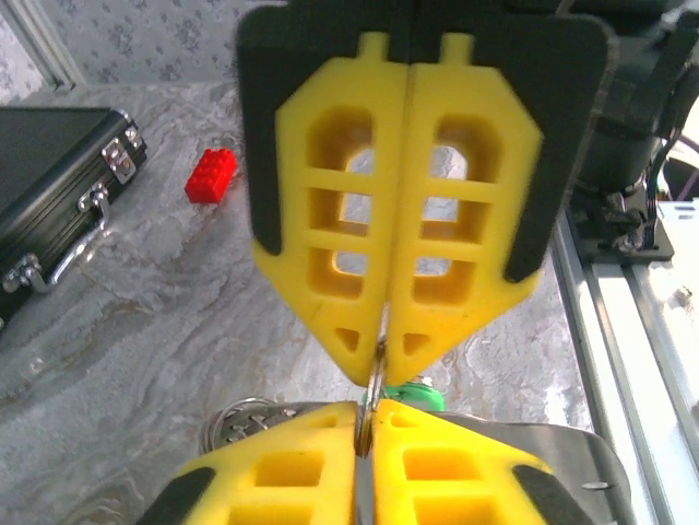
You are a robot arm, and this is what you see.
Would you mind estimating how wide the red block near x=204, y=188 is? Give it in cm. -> 3.5 cm
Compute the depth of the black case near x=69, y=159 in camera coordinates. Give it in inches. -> 15.4 in
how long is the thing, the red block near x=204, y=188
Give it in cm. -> 6.4 cm
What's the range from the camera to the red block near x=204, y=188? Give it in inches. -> 16.7 in
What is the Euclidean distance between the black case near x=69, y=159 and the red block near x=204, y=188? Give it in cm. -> 12.1 cm
